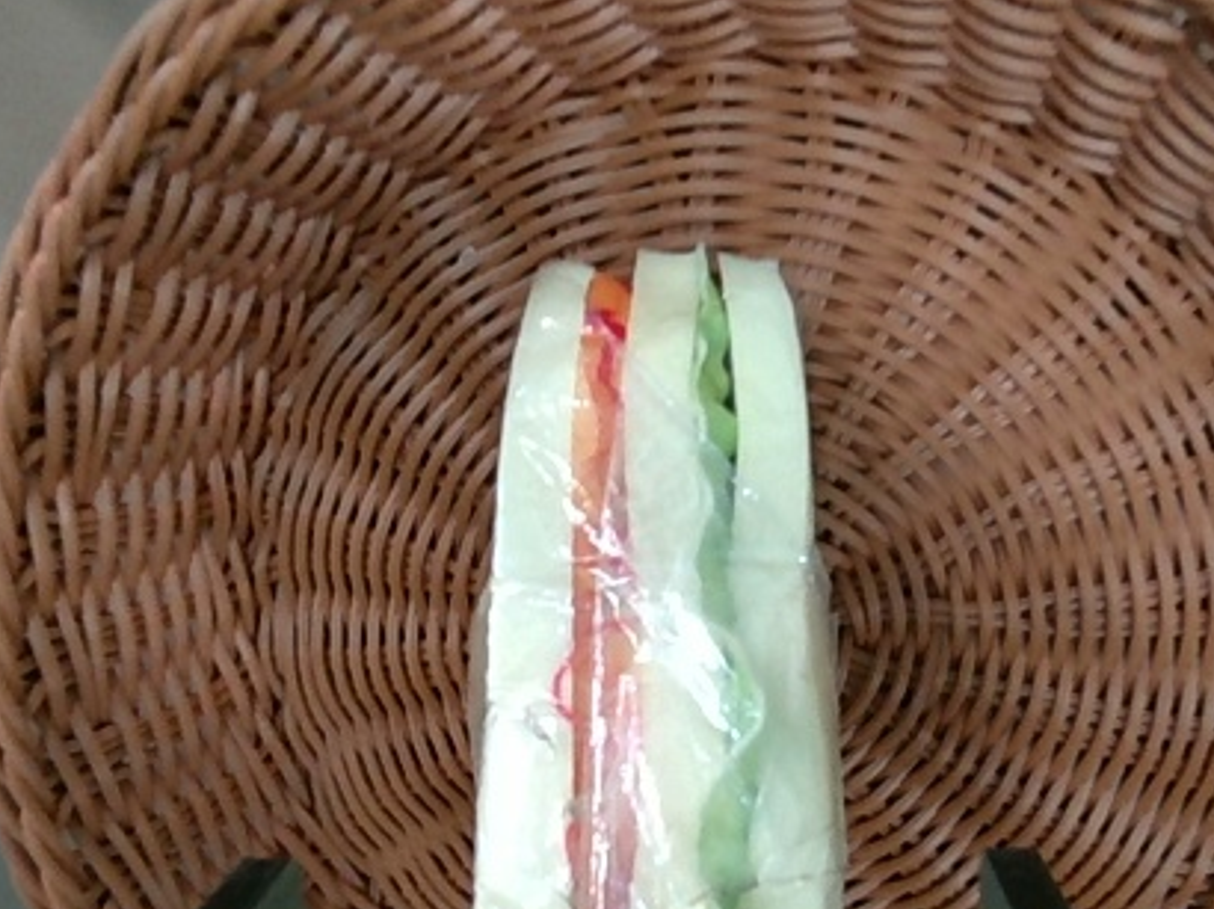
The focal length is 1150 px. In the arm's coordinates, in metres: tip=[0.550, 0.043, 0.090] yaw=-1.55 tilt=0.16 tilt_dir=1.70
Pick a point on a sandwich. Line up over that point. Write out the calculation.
Sandwich: pixel (655, 703)
Going straight down, the gripper lands at: (634, 816)
Gap right in the picture ≈ 0.004 m
Gap up in the picture ≈ 0.019 m
Picture right, in the arm's axes = (cos(yaw), sin(yaw)) = (cos(-1.55), sin(-1.55)) = (0.021, -1.000)
Picture up, in the arm's axes = (-sin(yaw), cos(yaw)) = (1.000, 0.021)
Move = gap right × picture right + gap up × picture up = 0.004 × (0.021, -1.000) + 0.019 × (1.000, 0.021) = (0.019, -0.004) m
Goal = tip + move = (0.550, 0.043) + (0.019, -0.004) = (0.569, 0.039) m
Distance to move = √(0.019² + (-0.004)²) = 0.019 m
Lined up before the move (within 0.02 m)? 0.019 < 0.02, so yes
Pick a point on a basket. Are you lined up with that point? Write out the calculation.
Basket: pixel (1185, 377)
Going straight down, the gripper lands at: (634, 816)
Gap right in the picture ≈ 0.089 m
Gap up in the picture ≈ 0.055 m
Picture right, in the arm's axes = (cos(yaw), sin(yaw)) = (cos(-1.55), sin(-1.55)) = (0.021, -1.000)
Picture up, in the arm's axes = (-sin(yaw), cos(yaw)) = (1.000, 0.021)
Move = gap right × picture right + gap up × picture up = 0.089 × (0.021, -1.000) + 0.055 × (1.000, 0.021) = (0.057, -0.088) m
Goal = tip + move = (0.550, 0.043) + (0.057, -0.088) = (0.607, -0.045) m
Distance to move = √(0.057² + (-0.088)²) = 0.105 m
Lined up (within 0.02 m)? 0.105 ≥ 0.02, so no
